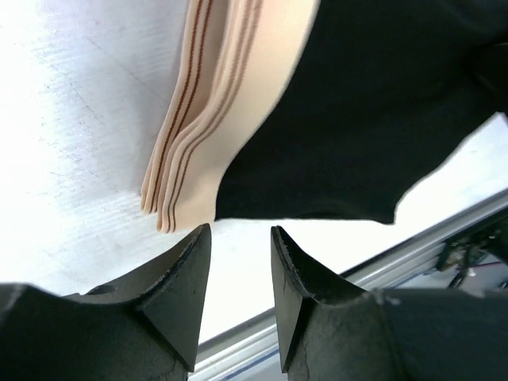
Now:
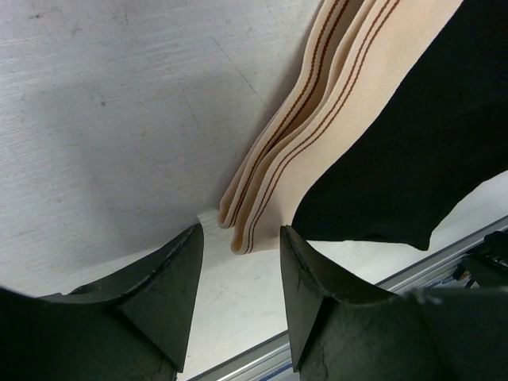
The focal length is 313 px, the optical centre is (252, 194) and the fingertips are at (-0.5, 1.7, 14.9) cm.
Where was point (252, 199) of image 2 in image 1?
[165, 185]
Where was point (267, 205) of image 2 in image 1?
[181, 189]
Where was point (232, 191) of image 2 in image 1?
[148, 179]
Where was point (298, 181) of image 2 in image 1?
[210, 166]
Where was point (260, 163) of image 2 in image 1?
[168, 154]
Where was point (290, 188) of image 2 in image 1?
[204, 172]
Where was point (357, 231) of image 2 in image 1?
[296, 208]
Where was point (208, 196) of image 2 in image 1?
[121, 180]
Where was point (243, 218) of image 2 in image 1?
[162, 203]
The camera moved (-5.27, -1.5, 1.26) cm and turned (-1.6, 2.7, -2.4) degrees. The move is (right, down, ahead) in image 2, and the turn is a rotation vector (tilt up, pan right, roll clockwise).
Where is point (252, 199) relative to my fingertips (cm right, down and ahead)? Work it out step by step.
Match in image 1: (165, 185)
Lens distortion: small
Corrected for the turn = (165, 185) rotated by (1.6, -2.7, 2.4) degrees = (149, 172)
Parallax in x = 149 − 252 = -103 px
Pixels from centre = 149 − 252 = -103 px
Depth = (focal length × move right − pixels from centre × move ahead) ÷ parallax = (313 × (-5.27) − (-103) × 1.26) ÷ (-103) = (-1649.51 − (-129.78)) ÷ (-103) = -1519.73 ÷ (-103) = 14.8 cm
Right of the camera = (x − centre x) × depth ÷ focal length = (252 − 252) × 14.8 ÷ 313 = 0.0 cm
Down from the camera = (y − centre y) × depth ÷ focal length = (199 − 194) × 14.8 ÷ 313 = 0.2 cm
Offset = (right, down, depth) − fingertips = (0.0, 0.2, 14.8) − (-0.5, 1.7, 14.9) = (0.5, -1.5, -0.1) cm
Between the fingers? maybe
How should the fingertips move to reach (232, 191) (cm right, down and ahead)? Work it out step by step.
Match in image 1: (148, 179)
Lens distortion: small
Corrected for the turn = (148, 179) rotated by (1.6, -2.7, 2.4) degrees = (132, 165)
Parallax in x = 132 − 232 = -100 px
Pixels from centre = 132 − 252 = -120 px
Depth = (focal length × move right − pixels from centre × move ahead) ÷ parallax = (313 × (-5.27) − (-120) × 1.26) ÷ (-100) = (-1649.51 − (-151.2)) ÷ (-100) = -1498.31 ÷ (-100) = 15.0 cm
Right of the camera = (x − centre x) × depth ÷ focal length = (232 − 252) × 15.0 ÷ 313 = -1.0 cm
Down from the camera = (y − centre y) × depth ÷ focal length = (191 − 194) × 15.0 ÷ 313 = -0.1 cm
Offset = (right, down, depth) − fingertips = (-1.0, -0.1, 15.0) − (-0.5, 1.7, 14.9) = (-0.5, -1.8, 0.1) cm
Between the fingers? maybe
